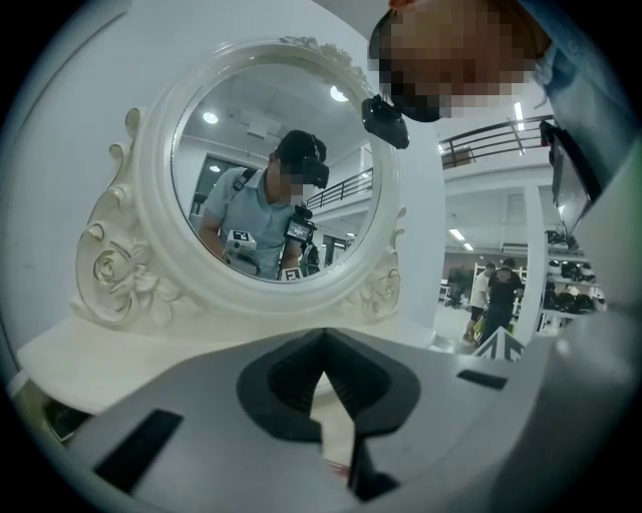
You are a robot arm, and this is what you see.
Is point (431, 281) nearer the camera than point (221, 293) is? (yes/no) No.
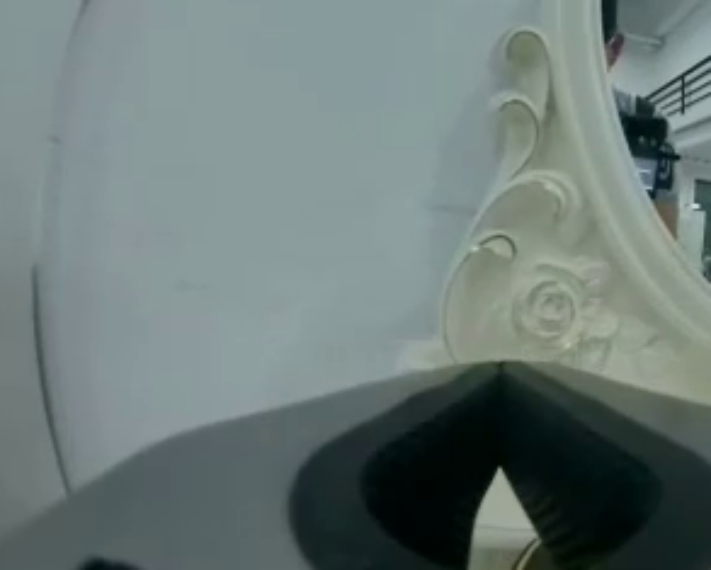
Is point (180, 333) nearer the camera than point (311, 318) is? (yes/no) No.
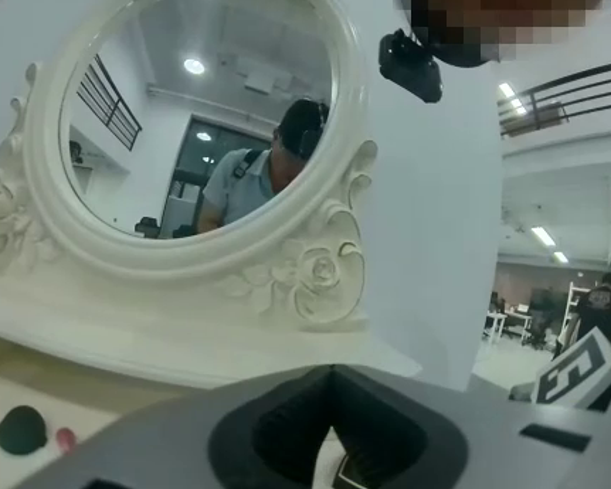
Is point (397, 135) nearer the camera than point (343, 302) is? (yes/no) No.
